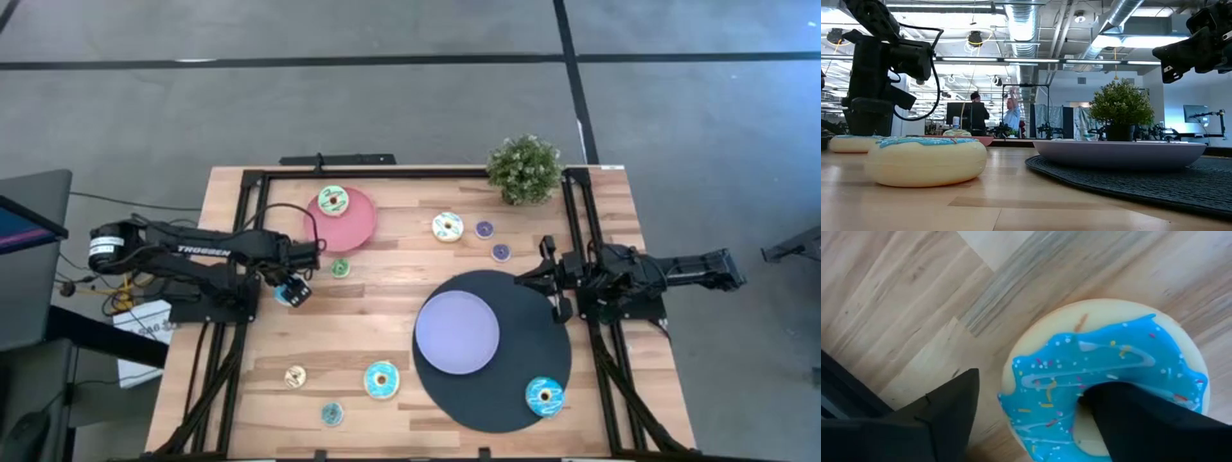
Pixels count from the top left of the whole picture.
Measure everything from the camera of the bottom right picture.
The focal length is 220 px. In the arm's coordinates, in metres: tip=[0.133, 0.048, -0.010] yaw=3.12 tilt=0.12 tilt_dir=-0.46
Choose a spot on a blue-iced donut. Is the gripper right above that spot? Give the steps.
Blue-iced donut: at (1101, 360)
Going straight down, the gripper lands at: (1034, 379)
Gap right in the image: about 0.025 m
Gap up in the image: about 0.020 m
Image right, in the arm's axes = (cos(yaw), sin(yaw)) = (cos(3.12), sin(3.12)) = (-1.000, 0.022)
Image up, in the arm's axes = (-sin(yaw), cos(yaw)) = (-0.022, -1.000)
Move = gap right * image right + gap up * image up = 0.025 * (-1.000, 0.022) + 0.020 * (-0.022, -1.000) = (-0.025, -0.019) m
Goal = tip + move = (0.133, 0.048) + (-0.025, -0.019) = (0.108, 0.029) m
Distance to move = sqrt((-0.025)^2 + (-0.019)^2) = 0.031 m
Lined up (within 0.02 m)? 0.031 >= 0.02, so no
